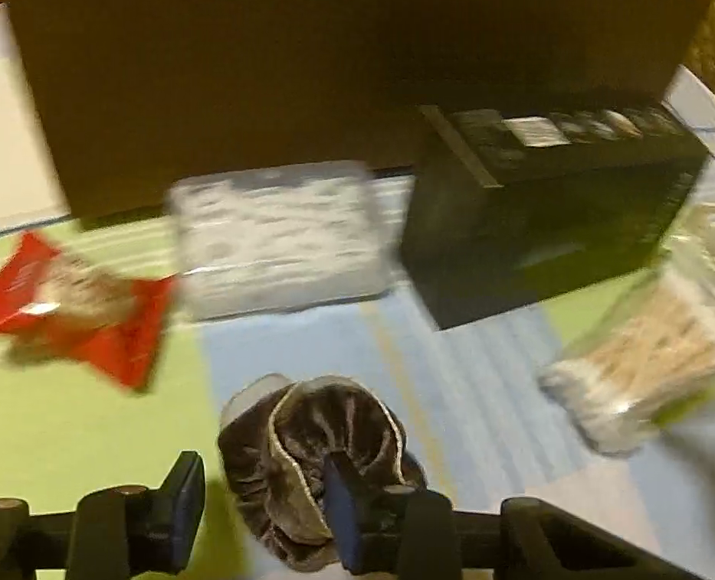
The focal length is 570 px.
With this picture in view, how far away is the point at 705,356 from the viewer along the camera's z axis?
19.1cm

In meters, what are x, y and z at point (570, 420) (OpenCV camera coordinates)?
(0.085, 0.049, 0.211)

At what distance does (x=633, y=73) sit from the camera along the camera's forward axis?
271 mm

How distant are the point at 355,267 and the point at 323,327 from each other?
0.027 meters

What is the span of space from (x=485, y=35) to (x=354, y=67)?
6.0 cm

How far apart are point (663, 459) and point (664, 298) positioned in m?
0.065

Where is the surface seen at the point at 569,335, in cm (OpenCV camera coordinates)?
(9.3, 1.8, 23.7)

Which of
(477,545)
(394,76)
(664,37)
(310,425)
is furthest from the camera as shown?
(664,37)

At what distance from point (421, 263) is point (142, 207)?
0.124 m

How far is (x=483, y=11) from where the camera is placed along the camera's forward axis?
0.213 meters

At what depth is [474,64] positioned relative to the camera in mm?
236

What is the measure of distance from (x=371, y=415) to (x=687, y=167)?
0.173 metres

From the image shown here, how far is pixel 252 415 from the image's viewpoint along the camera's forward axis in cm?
14.9

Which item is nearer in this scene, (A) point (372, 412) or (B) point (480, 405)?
(A) point (372, 412)

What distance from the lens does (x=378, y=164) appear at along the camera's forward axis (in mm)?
270

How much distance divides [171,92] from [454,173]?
0.353 ft

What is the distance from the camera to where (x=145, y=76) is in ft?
0.619

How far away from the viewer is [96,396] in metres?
0.190

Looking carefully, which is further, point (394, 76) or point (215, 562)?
point (394, 76)

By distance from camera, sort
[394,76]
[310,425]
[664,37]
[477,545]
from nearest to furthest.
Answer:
1. [477,545]
2. [310,425]
3. [394,76]
4. [664,37]

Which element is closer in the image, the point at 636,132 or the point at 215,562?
the point at 215,562

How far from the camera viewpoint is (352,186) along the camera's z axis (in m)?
0.240

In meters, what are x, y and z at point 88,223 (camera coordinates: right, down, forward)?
(-0.122, -0.032, 0.240)
